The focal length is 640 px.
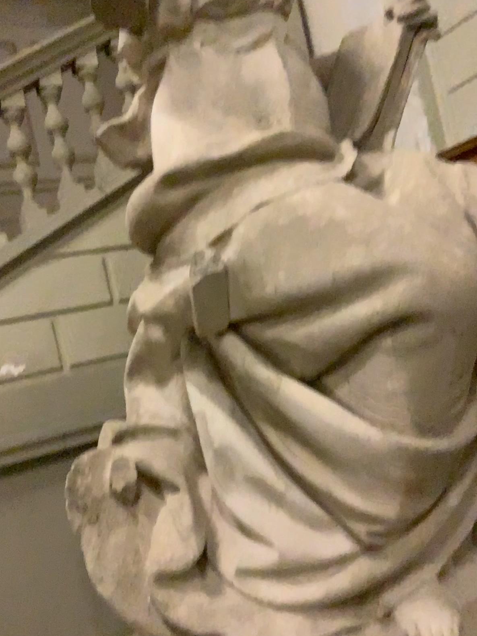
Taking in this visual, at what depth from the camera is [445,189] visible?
5.67 feet

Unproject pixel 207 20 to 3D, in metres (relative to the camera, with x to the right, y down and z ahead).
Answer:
(-0.10, -0.93, 2.01)

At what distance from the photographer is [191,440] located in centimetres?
201

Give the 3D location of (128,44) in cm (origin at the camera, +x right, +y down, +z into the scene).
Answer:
(-36, -89, 209)

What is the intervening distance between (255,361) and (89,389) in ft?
5.93

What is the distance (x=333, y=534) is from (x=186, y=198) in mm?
1049

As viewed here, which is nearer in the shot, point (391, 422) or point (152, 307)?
point (391, 422)

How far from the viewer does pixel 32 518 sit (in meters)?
2.88

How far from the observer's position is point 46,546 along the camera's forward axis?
2.88 metres

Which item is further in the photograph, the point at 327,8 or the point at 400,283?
the point at 327,8

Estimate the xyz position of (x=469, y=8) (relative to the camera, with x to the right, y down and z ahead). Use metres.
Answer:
(1.35, -1.81, 3.81)

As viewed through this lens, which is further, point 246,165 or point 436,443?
point 246,165

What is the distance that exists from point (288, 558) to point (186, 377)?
2.10 ft

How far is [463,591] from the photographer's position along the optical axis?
198cm

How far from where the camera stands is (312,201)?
170 cm

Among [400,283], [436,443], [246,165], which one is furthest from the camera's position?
[246,165]

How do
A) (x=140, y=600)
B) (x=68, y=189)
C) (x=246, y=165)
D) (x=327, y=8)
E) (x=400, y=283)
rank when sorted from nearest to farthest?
(x=400, y=283), (x=246, y=165), (x=140, y=600), (x=68, y=189), (x=327, y=8)

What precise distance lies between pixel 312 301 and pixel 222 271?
25 centimetres

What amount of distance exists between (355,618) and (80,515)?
0.85 m

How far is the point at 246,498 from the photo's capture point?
1.88 m

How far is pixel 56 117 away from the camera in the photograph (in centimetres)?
368

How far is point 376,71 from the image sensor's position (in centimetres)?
230

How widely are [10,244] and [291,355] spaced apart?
6.96 feet
